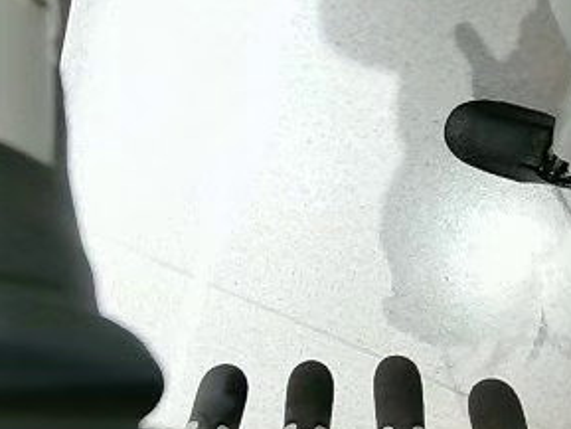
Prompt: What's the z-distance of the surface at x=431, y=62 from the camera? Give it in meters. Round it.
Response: 0.60 meters.

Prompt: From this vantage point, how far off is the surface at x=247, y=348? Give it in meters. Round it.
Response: 0.67 meters.

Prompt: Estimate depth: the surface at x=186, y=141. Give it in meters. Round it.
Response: 0.69 meters.

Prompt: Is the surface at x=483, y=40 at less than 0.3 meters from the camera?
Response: No.

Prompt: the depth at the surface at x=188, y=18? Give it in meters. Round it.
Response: 0.68 meters.

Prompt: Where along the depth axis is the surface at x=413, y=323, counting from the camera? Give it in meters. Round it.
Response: 0.62 meters.

